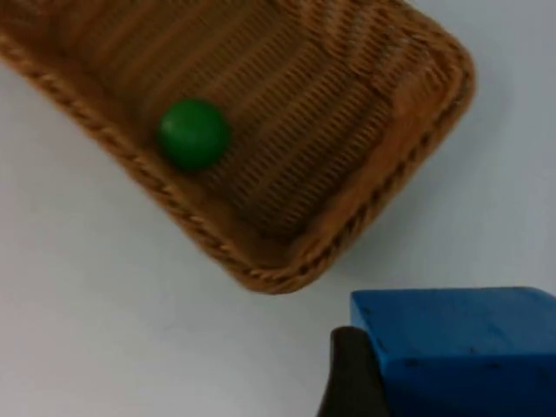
Question: Depth of the green ball at pixel (193, 133) from the viewer? Answer in inches. Roughly is fine. Leave out the unit.
Answer: 13

Question: Would you say the blue block at pixel (461, 347) is behind the basket at pixel (286, 274), depth-wise, from the camera's view? Write 1 for yes and 0 for no.
Answer: 0

Question: Could you check if the spot at pixel (142, 393) is closer to the camera than 20 inches? Write 1 for yes and 0 for no.
Answer: 1

Question: I need to know: is the spot at pixel (102, 403) over 6.9 inches from the camera? Write 1 for yes and 0 for no.
Answer: 1

Question: I want to know how far the spot at pixel (48, 82) is from the camera. Answer in inches. Roughly is fine. Leave out the unit.
Answer: 12

Question: distance the blue block at pixel (461, 347) and the green ball at pixel (193, 133)
Answer in inches. Roughly is fine. Leave out the unit.
Answer: 9

Question: What's the depth of the spot at pixel (89, 250) in this frame? Answer in inches. Roughly is fine. Leave out the unit.
Answer: 14

Question: Determine the distance from the basket at pixel (286, 274) to the spot at pixel (471, 162). Answer in inches. Roughly is fine. Leave out the unit.
Answer: 7

